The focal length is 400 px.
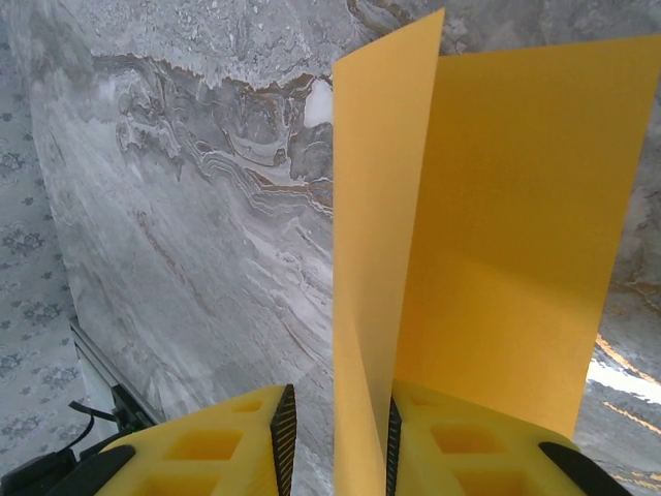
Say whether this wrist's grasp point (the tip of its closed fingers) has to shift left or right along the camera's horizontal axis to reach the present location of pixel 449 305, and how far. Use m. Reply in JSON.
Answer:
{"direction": "right", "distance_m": 0.037}

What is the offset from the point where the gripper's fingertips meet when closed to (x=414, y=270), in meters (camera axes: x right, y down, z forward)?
(0.027, -0.028, 0.044)

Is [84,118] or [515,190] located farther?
[84,118]

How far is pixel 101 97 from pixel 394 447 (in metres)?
0.342

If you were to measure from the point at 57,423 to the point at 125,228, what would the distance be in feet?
1.736

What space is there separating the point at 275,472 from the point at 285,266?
0.422ft

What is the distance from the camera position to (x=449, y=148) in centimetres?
11.9

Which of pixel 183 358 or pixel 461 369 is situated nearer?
pixel 461 369

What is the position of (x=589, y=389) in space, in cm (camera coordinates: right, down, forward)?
(7.0, 3.8, 10.9)

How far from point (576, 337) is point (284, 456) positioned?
0.269 ft

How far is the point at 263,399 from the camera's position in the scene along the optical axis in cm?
8.1

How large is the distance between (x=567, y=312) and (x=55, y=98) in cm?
47.9

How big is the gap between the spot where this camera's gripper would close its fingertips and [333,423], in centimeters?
11.8

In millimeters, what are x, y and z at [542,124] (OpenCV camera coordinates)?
(53, -31, 101)

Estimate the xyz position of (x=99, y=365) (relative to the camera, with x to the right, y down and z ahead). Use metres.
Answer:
(-0.332, 0.167, 0.571)

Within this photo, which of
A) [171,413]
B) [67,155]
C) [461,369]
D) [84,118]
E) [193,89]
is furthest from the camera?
[67,155]

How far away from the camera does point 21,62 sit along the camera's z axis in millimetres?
463

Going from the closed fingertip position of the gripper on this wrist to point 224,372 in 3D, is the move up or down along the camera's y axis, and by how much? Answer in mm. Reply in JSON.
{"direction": "down", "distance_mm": 49}

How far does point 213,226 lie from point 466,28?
172 millimetres

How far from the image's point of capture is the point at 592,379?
0.355 ft

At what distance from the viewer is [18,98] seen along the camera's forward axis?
55.0 cm

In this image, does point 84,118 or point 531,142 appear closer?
point 531,142

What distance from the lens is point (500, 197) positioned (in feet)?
0.367

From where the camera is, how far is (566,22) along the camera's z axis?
93 millimetres

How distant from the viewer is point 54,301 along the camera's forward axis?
2.066 ft

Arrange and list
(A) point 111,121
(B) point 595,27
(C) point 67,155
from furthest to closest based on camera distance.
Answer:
(C) point 67,155
(A) point 111,121
(B) point 595,27

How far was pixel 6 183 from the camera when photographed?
1.835ft
